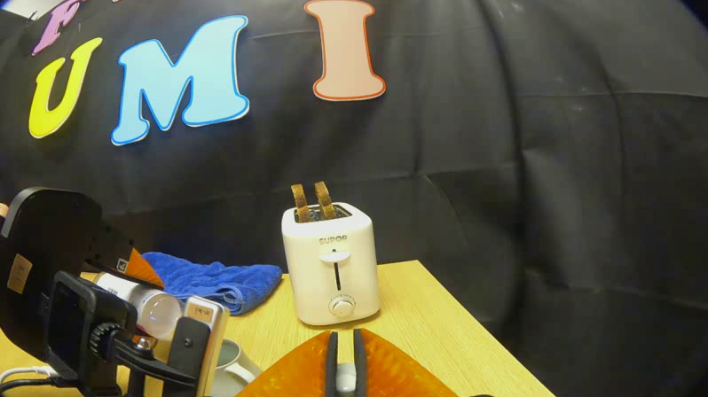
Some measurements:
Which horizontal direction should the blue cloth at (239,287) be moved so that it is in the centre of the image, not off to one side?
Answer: right
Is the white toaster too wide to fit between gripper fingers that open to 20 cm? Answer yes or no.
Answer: no
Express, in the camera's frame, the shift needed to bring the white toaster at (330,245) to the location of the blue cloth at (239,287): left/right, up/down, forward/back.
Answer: left 15 cm, down 9 cm and forward 7 cm
